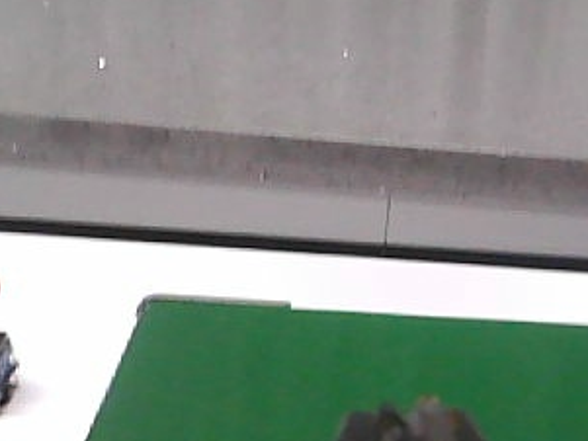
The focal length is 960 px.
estimated 3D distance, the point at (266, 86) to the point at (86, 244) (cm)	17.4
measured distance the point at (75, 166) to the point at (198, 135) (cm)	9.1
the point at (69, 225) observed depth (cm)	71.0
the point at (198, 135) camera range (cm)	65.5
